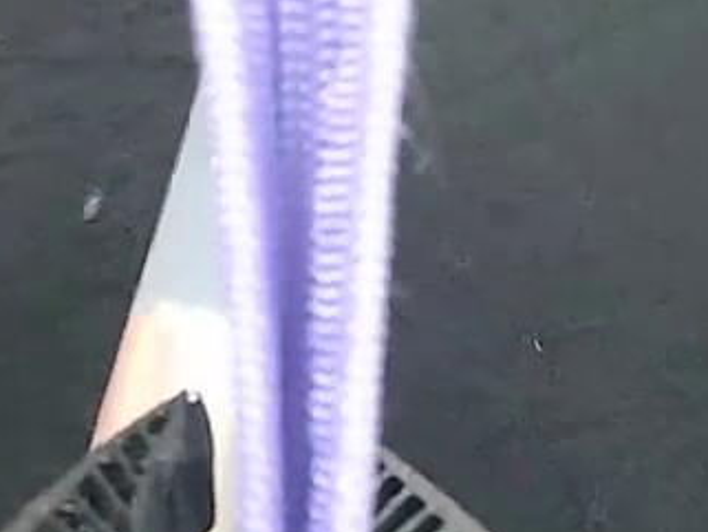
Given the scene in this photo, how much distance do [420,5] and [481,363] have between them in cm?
15.0

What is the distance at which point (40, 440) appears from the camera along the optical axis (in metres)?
0.254

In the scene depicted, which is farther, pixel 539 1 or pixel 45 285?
pixel 539 1

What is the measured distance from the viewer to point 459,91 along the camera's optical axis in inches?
13.97

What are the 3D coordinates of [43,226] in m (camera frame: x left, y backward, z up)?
(0.091, -0.288, 0.012)

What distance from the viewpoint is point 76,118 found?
0.312 meters

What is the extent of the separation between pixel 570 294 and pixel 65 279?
0.506 ft

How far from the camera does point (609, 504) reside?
0.280 m

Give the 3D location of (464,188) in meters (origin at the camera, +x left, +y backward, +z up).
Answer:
(-0.036, -0.331, 0.025)

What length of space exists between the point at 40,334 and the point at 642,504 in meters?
0.174

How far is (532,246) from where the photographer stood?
324 mm

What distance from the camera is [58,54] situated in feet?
1.064

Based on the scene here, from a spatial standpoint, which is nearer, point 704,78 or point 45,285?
point 45,285

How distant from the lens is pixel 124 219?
0.971ft

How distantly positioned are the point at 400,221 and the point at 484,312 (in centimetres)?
4.0

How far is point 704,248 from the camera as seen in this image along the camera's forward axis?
33.9 cm
